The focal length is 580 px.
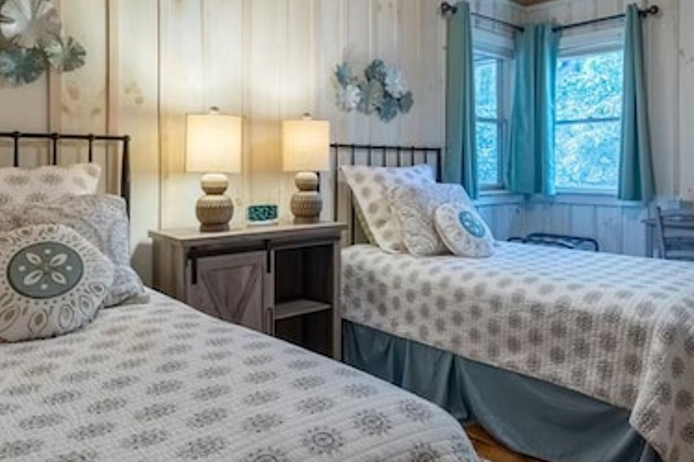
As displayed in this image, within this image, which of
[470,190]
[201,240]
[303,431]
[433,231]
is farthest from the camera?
[470,190]

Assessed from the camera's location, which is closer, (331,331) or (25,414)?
(25,414)

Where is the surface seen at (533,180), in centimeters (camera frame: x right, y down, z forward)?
(146, -39, 431)

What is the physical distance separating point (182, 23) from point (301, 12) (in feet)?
2.29

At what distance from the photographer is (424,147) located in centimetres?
394

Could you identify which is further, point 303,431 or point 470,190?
point 470,190

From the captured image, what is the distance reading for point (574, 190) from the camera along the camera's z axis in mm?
4324

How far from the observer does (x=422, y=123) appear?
392cm

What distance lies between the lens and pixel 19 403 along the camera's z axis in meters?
1.26

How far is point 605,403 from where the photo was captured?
2.00m

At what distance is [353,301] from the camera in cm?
307

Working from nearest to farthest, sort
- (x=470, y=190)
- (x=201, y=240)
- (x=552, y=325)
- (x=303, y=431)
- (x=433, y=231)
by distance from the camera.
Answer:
(x=303, y=431) < (x=552, y=325) < (x=201, y=240) < (x=433, y=231) < (x=470, y=190)

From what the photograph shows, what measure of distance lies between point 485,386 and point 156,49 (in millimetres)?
2160

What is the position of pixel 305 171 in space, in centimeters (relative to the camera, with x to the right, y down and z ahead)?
(-21, -33, 321)

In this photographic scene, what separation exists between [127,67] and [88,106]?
245mm

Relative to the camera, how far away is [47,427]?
1.13 metres

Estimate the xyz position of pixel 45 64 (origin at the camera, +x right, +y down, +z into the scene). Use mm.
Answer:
(-1208, -693, 2559)

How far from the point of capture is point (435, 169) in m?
4.02

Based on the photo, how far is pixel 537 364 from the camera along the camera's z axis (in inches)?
86.6

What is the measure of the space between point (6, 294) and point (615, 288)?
6.38 ft

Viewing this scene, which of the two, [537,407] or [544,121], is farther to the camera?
[544,121]

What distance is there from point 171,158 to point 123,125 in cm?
26

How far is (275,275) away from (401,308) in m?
0.73
